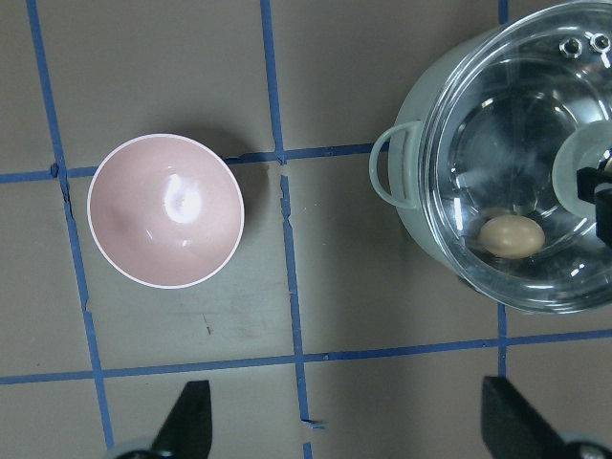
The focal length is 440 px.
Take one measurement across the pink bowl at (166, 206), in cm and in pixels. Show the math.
True size ≈ 14.8 cm
Edge pixels: (165, 134), (165, 288)
Size in pixels = 288 - 134 = 154 px
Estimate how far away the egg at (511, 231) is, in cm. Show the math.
True size ≈ 4.1 cm
Edge pixels: (511, 215), (511, 258)
Size in pixels = 258 - 215 = 43 px
Depth = focal length × true size / size in pixels = 440 × 4.1 / 43 = 42.0 cm
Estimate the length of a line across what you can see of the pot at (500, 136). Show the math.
True size ≈ 20.9 cm
Edge pixels: (490, 32), (490, 296)
Size in pixels = 296 - 32 = 264 px
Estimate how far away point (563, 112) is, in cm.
42.6
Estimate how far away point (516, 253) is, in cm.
42.1
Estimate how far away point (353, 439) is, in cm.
54.2
